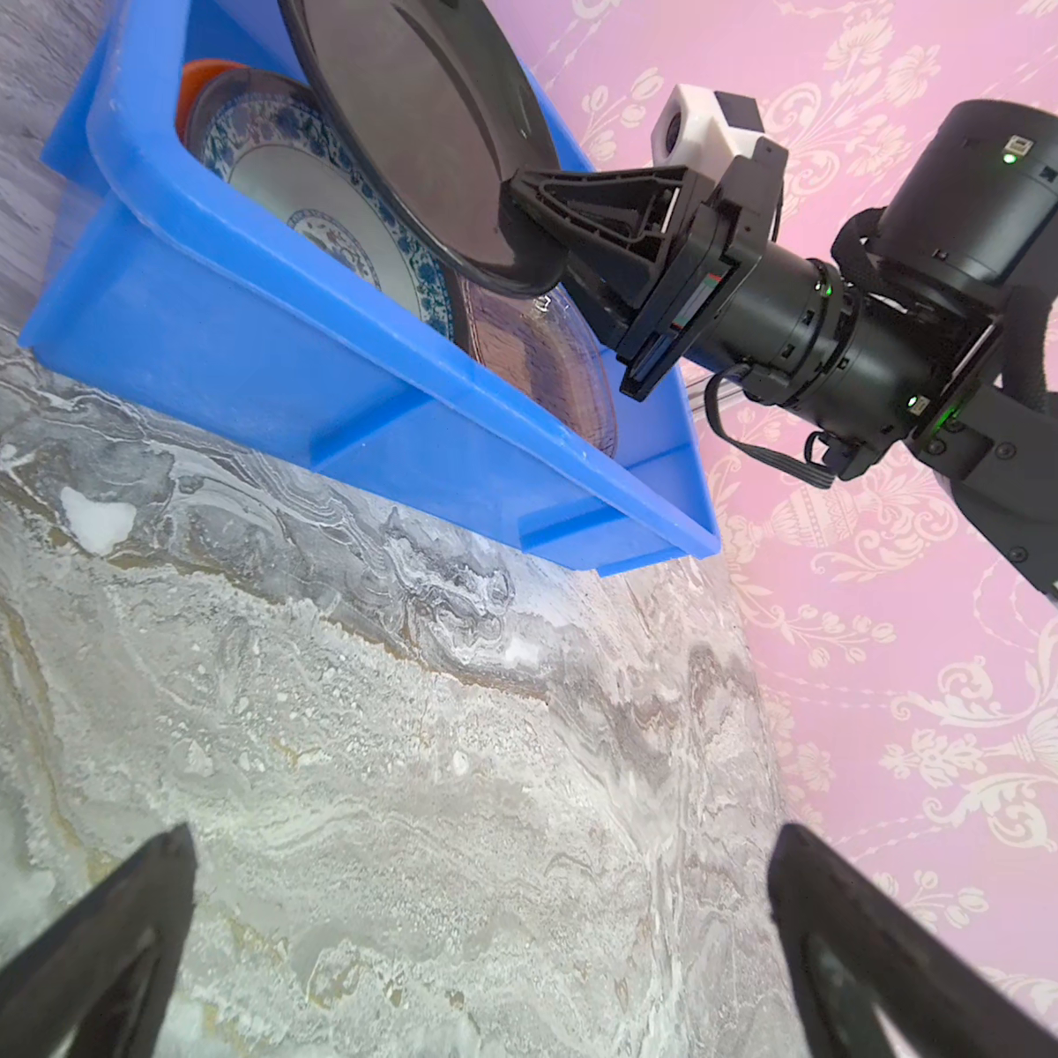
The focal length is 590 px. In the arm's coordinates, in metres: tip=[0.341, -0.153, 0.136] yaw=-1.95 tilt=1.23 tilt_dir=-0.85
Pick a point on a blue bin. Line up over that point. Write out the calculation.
Blue bin: at (197, 310)
Where the gripper would land: (124, 873)
Offset right in the picture ≈ -0.045 m, after correcting for the viewing angle (in raw pixels, the point is right of the landing spot)
Offset up in the picture ≈ 0.121 m
Picture right, in the arm's axes = (cos(yaw), sin(yaw)) = (cos(-1.95), sin(-1.95)) = (-0.370, -0.929)
Picture up, in the arm's axes = (-sin(yaw), cos(yaw)) = (0.929, -0.370)
Move = offset right · picture right + offset up · picture up = -0.045 · (-0.370, -0.929) + 0.121 · (0.929, -0.370) = (0.129, -0.003) m
Target = tip + move = (0.341, -0.153) + (0.129, -0.003) = (0.470, -0.156) m
Distance to move = √(0.129² + (-0.003)²) = 0.129 m
Lined up before the move (within 0.02 m)? 0.129 ≥ 0.02, so no
